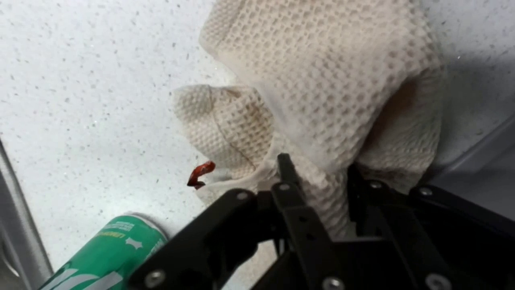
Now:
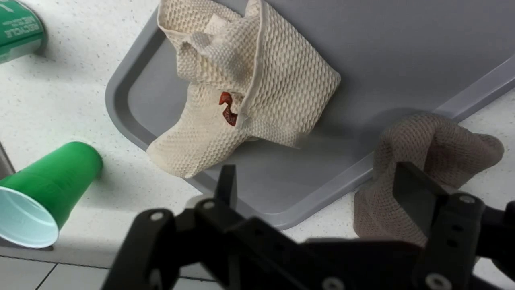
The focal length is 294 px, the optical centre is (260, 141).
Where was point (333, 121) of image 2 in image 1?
out of view
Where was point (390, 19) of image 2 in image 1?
out of view
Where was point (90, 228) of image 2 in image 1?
out of view
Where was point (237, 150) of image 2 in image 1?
out of view
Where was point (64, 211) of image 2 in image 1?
out of view
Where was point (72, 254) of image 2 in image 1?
out of view
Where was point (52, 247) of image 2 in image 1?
out of view
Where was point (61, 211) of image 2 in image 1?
out of view
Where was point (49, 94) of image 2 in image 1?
out of view
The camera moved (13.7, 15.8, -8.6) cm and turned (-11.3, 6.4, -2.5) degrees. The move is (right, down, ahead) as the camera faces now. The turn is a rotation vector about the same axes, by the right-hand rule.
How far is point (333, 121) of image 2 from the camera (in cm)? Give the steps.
Match in image 1: out of view, so can't triangulate
Estimated depth ≈ 34.5 cm
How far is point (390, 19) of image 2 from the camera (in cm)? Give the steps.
Match in image 1: out of view, so can't triangulate
Estimated depth ≈ 28.3 cm
